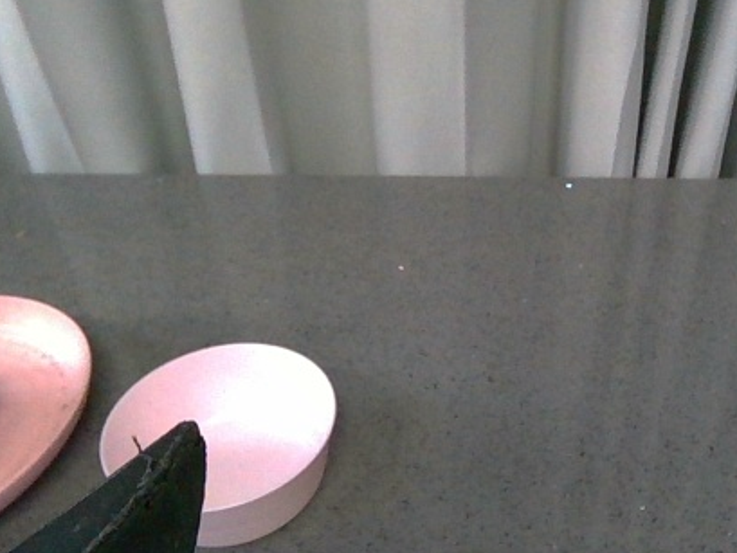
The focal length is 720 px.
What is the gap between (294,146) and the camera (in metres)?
0.755

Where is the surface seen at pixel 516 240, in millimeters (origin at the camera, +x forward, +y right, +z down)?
(612, 128, -31)

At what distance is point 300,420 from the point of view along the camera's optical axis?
41.8cm

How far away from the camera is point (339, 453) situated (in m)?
0.415

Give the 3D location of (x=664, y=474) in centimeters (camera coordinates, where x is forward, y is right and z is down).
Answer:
(38.3, 16.4, 11.1)

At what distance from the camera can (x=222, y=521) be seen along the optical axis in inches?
13.61

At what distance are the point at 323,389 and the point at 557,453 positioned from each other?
0.453 feet

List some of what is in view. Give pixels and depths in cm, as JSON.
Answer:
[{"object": "pale pleated curtain", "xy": [406, 4], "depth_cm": 62.8}]

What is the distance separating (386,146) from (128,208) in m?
0.252

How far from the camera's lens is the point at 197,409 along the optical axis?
0.432 metres

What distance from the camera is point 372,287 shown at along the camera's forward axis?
56.0 cm

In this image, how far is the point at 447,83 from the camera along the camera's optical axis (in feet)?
2.166

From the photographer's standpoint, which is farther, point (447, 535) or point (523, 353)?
point (523, 353)

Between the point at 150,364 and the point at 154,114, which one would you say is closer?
the point at 150,364

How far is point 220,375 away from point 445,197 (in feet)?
1.083

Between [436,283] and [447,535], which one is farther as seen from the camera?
[436,283]

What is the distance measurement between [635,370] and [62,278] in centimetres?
44.7

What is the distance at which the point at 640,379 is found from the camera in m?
0.450
